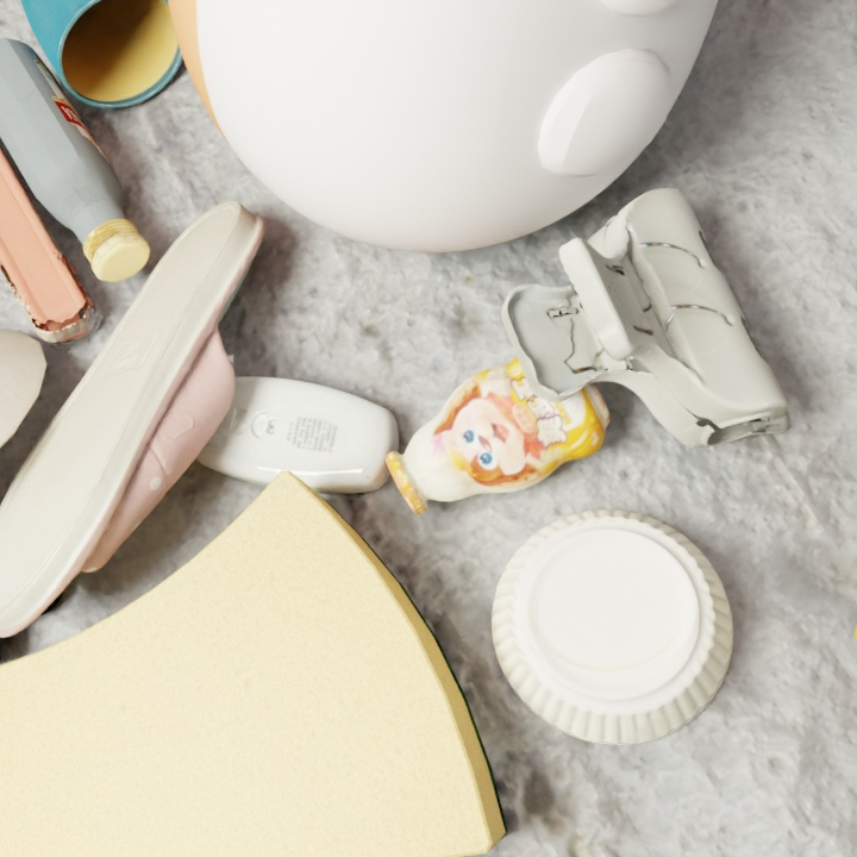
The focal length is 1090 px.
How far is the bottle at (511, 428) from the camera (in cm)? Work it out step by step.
Edges: (401, 494), (596, 388)
Real size across the view ≈ 11.2 cm
Size in the image = √((596 - 401)² + (494 - 388)²) = 222 px
Distance from the camera = focal length × real size / size in the image = 1090 × 11.2 / 222 = 55.0 cm
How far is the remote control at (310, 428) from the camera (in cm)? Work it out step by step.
Edges: (222, 421), (399, 447)
Real size across the view ≈ 9.8 cm
Size in the image = √((399 - 222)² + (447 - 421)²) = 179 px
Distance from the camera = focal length × real size / size in the image = 1090 × 9.8 / 179 = 59.7 cm
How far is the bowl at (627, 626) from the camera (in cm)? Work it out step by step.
Edges: (491, 626), (732, 626)
Real size across the view ≈ 11.4 cm
Size in the image = 732 - 491 = 241 px
Distance from the camera = focal length × real size / size in the image = 1090 × 11.4 / 241 = 51.6 cm
